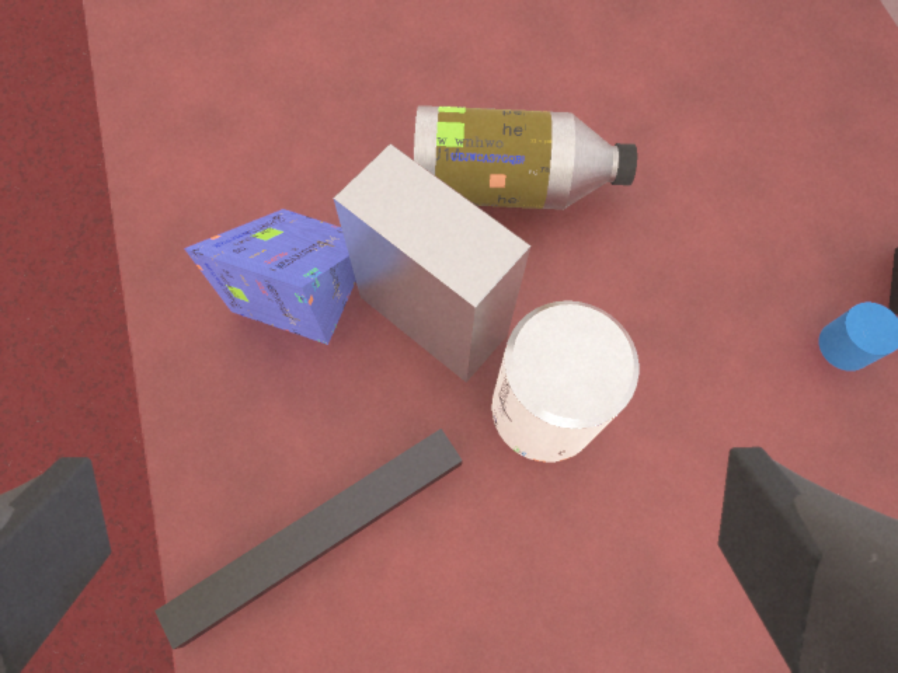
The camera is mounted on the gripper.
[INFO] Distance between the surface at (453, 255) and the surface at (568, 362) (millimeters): 85 millimetres
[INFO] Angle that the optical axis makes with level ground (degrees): 70°
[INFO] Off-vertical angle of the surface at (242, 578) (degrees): 90°
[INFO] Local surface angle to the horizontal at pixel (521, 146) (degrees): 20°
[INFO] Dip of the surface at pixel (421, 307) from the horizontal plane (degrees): 90°
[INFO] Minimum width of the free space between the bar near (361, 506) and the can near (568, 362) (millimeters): 32 millimetres
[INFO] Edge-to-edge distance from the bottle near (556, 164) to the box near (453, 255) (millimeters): 31 millimetres
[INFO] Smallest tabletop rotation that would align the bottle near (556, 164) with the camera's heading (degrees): 89°
